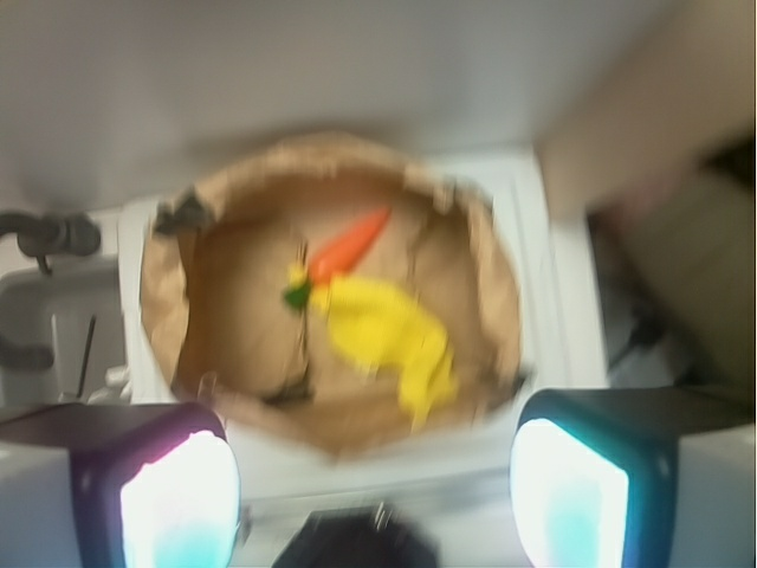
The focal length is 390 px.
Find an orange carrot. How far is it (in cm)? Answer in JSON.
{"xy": [340, 253], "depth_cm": 36.2}
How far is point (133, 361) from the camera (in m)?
0.386
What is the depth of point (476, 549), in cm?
32.0
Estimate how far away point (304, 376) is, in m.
0.351
